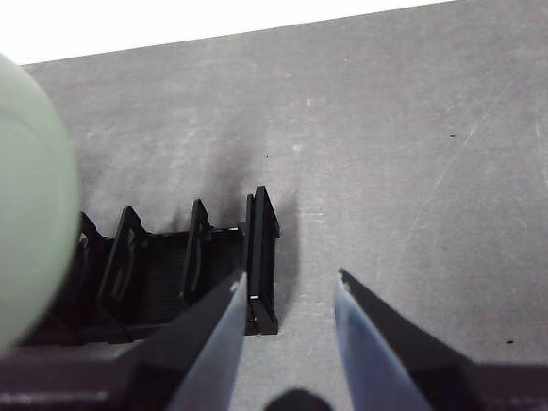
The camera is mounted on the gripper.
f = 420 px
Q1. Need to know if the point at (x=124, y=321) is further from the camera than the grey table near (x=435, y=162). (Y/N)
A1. N

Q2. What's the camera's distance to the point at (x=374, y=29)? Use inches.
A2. Approximately 25.7 in.

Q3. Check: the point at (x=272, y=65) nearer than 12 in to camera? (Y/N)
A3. N

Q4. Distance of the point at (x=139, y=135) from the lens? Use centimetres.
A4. About 60.9 cm.

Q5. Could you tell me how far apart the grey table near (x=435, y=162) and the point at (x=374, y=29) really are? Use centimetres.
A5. My estimate is 28.4 cm.

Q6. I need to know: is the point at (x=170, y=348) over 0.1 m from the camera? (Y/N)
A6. N

